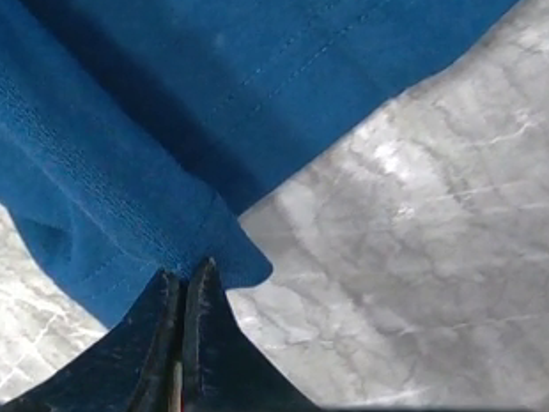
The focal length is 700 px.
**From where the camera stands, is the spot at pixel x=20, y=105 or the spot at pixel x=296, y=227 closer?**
The spot at pixel x=20, y=105

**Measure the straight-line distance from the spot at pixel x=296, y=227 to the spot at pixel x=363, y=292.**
1.0 inches

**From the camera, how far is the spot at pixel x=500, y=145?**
6.5 inches

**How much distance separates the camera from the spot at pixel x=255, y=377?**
3.4 inches

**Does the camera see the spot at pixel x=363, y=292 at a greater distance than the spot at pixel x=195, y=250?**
Yes

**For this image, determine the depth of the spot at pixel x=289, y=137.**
6.7 inches

